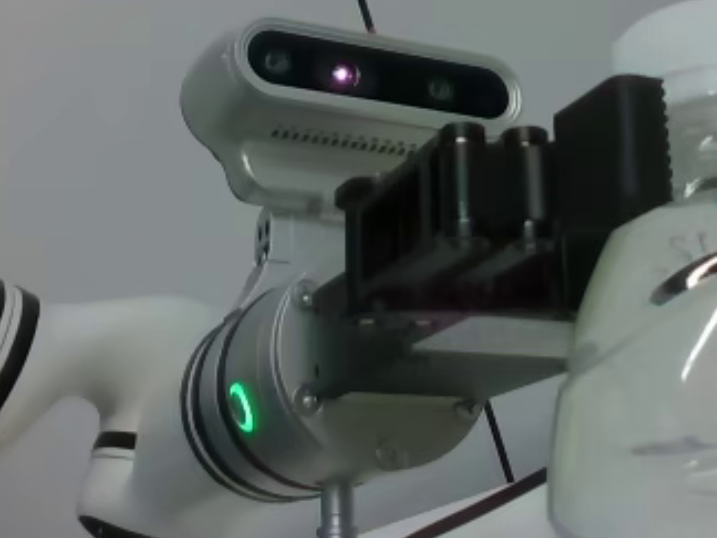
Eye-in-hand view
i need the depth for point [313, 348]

30.1 centimeters

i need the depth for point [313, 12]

72.2 centimeters

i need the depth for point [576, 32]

73.4 centimeters

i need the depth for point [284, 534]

78.4 centimeters

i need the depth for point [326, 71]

33.7 centimeters

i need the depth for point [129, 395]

46.0 centimeters

